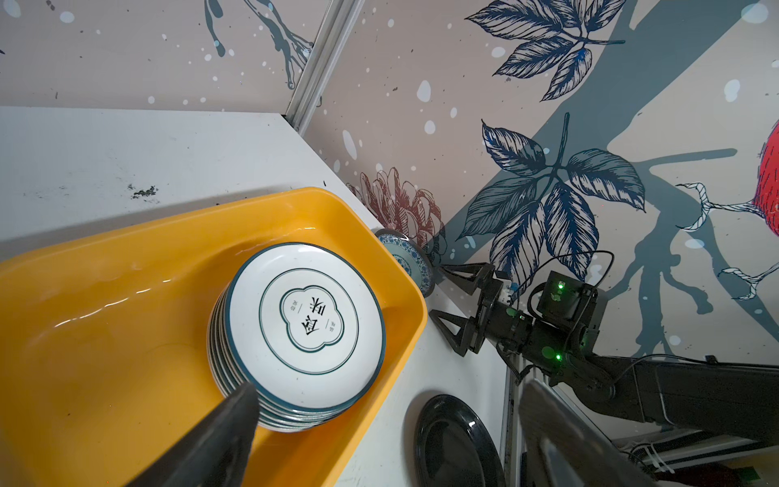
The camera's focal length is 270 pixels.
(1) Side of the plain black plate at (455, 455) with respect to the end effector: left or right?
A: left B: right
Solution: B
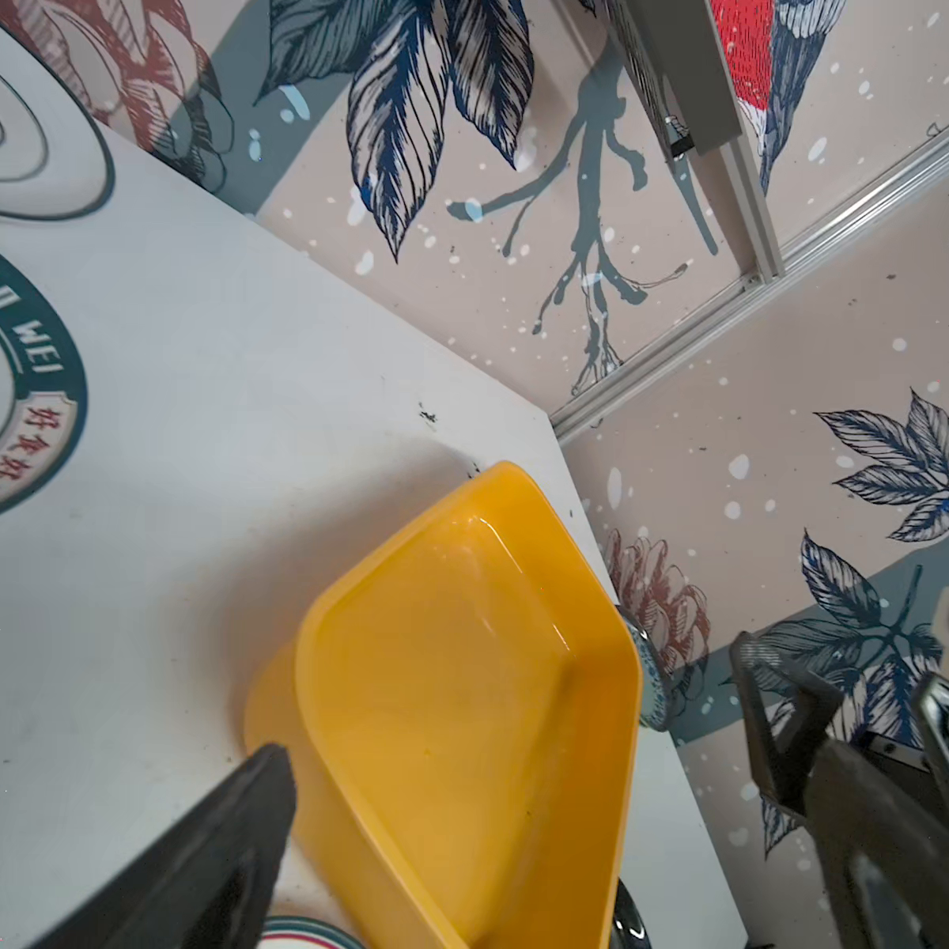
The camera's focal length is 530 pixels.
(2) Side of the yellow plastic bin at (448, 700) with respect to the end effector: left or right?
A: left B: right
Solution: A
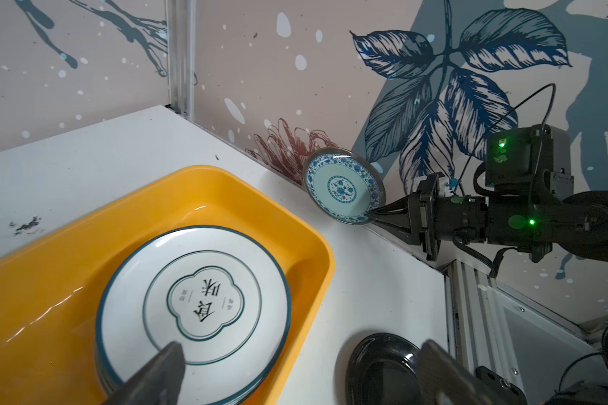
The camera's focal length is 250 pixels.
(3) Side of the plain black plate at (382, 390) with respect to the end effector: left or right?
A: right B: left
Solution: A
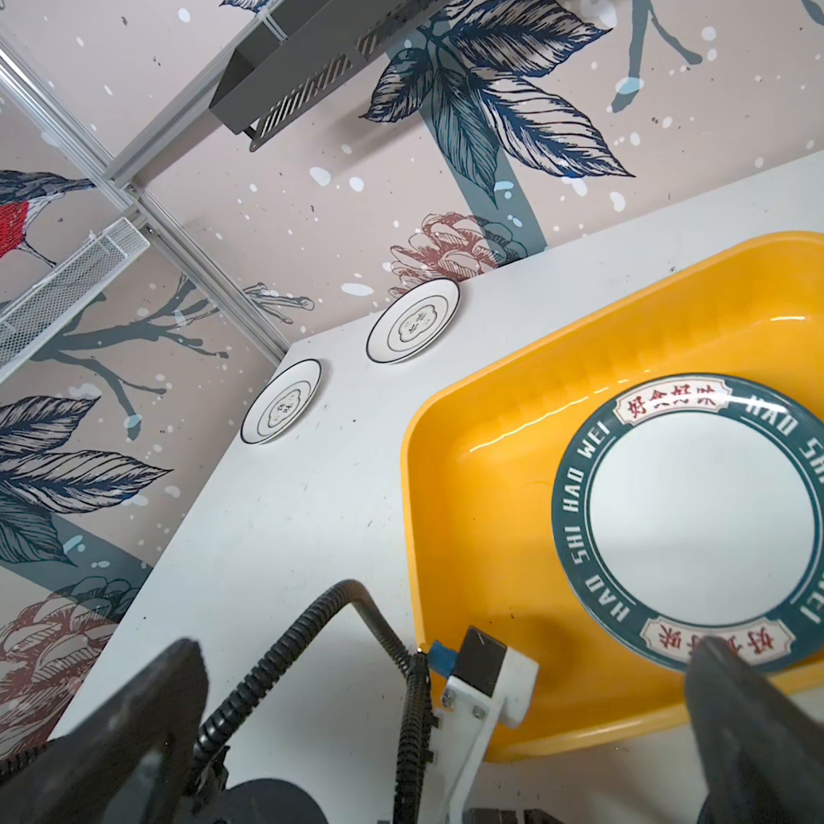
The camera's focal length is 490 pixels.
(4) Side of the lettered plate at (712, 520) with respect to the end effector: left or right?
A: right B: left
Solution: A
